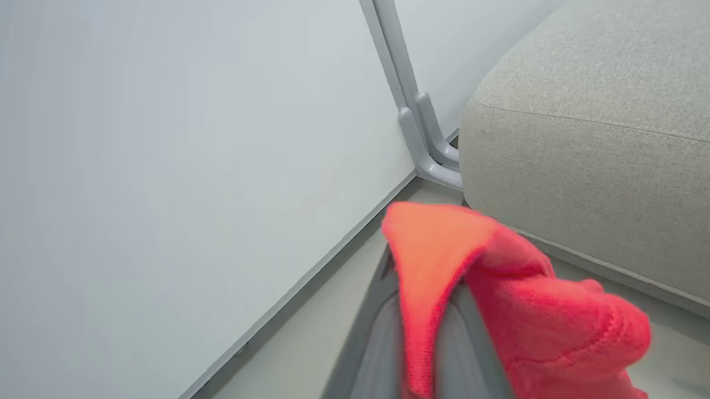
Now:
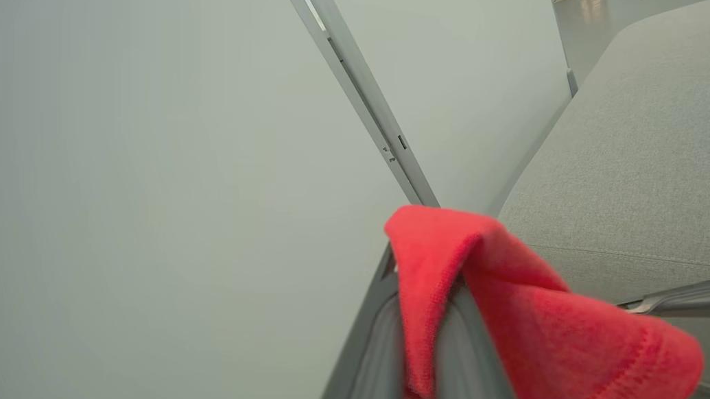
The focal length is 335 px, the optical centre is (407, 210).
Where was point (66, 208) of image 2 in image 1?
out of view
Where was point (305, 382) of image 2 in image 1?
[231, 236]
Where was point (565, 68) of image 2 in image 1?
out of view
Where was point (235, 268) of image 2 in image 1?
[143, 74]
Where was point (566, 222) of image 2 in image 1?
[558, 87]
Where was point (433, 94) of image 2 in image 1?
out of view
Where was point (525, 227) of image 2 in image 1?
[509, 91]
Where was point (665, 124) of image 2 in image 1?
[694, 0]
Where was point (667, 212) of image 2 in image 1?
[680, 83]
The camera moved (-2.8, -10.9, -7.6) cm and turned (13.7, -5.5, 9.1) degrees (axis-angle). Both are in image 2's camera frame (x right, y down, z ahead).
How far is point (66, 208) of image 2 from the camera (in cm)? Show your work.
Match in image 1: out of view, so can't triangulate
Depth ≈ 39.0 cm
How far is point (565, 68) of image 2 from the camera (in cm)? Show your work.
Match in image 1: out of view, so can't triangulate
Depth ≈ 135.0 cm
